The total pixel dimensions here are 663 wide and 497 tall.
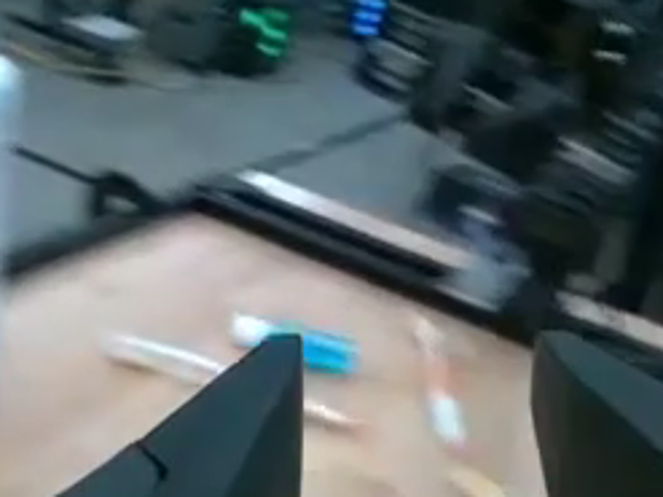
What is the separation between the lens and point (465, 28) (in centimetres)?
50.9

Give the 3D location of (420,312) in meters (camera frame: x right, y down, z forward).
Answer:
(0.085, 0.061, 0.839)

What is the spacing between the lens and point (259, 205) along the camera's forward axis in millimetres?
964

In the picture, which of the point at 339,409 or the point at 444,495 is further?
the point at 339,409

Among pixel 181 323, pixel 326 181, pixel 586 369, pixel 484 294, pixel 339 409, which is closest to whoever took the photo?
pixel 586 369

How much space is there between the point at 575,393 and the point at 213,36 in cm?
531.6

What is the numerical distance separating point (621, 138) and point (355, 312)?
358 mm

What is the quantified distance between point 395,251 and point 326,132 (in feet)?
12.540

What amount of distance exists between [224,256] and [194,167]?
2928 mm

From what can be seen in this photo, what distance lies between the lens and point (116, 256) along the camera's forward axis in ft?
2.619

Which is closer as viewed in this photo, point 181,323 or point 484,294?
point 181,323

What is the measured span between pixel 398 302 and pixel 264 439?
77.3 cm

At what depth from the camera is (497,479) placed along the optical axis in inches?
24.23

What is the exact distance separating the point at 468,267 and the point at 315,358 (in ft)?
0.898

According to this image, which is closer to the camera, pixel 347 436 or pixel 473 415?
pixel 347 436

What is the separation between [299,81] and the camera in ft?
18.355

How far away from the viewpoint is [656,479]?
0.074 m

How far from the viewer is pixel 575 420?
91mm

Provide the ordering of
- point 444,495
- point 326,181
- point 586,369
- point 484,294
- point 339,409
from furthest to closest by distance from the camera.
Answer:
point 326,181 → point 484,294 → point 339,409 → point 444,495 → point 586,369

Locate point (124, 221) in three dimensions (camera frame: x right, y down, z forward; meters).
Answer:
(-0.198, -0.026, 0.833)

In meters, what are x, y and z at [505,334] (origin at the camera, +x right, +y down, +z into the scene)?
(0.166, 0.081, 0.830)

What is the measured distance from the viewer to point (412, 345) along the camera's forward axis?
2.529 ft

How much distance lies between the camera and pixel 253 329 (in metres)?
0.711
